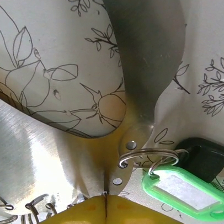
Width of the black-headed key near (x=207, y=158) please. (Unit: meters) 0.021 meters
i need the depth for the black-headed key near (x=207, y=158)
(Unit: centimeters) 8.7 centimeters
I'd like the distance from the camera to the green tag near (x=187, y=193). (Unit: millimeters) 95 millimeters
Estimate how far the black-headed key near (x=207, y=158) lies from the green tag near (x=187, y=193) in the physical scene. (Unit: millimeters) 19 millimeters
